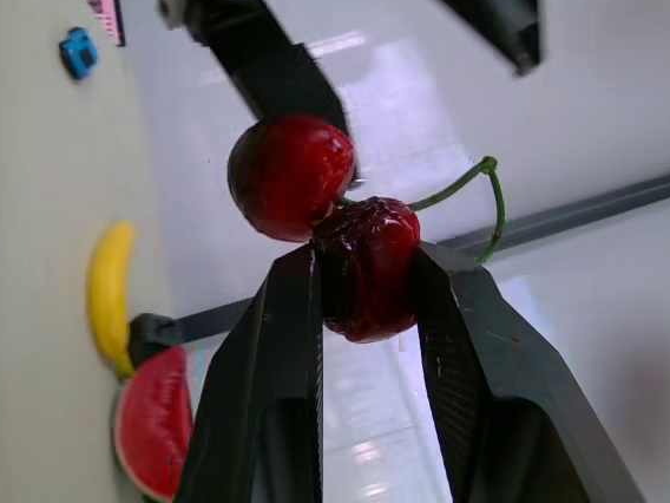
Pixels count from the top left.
> Given the red cherry, is the banana left or right of it in the image?
left
> Regarding the picture, is the red cherry down or up from the banana?
up
> Is the red cherry too wide to go between the gripper's fingers at their full opening of 0.5 in?
yes
> What depth direction, closer to the camera or farther from it, takes the red cherry to the banana?
farther
